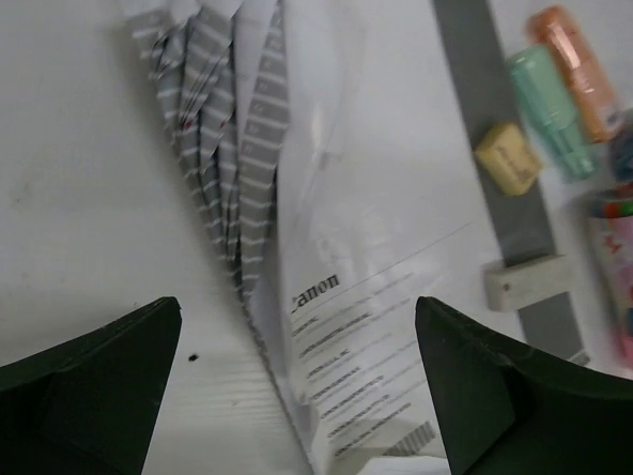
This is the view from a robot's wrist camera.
**In the camera image, does the gray strip at (475, 57) fail to be on the gripper's left?
Options: yes | no**
yes

**Reading the photo row by row from the top, which of the gray strip at (475, 57) or the yellow eraser at (506, 155) would you reach first?
Options: the yellow eraser | the gray strip**
the gray strip

**Going to the gray strip at (475, 57) and then back again, does the gripper move rightward first, in the camera's view?
Options: no | yes**
yes

**If I push the yellow eraser at (506, 155) from its left side, will it move away from the centre or toward the centre of the photo?
Options: away from the centre | toward the centre**
away from the centre

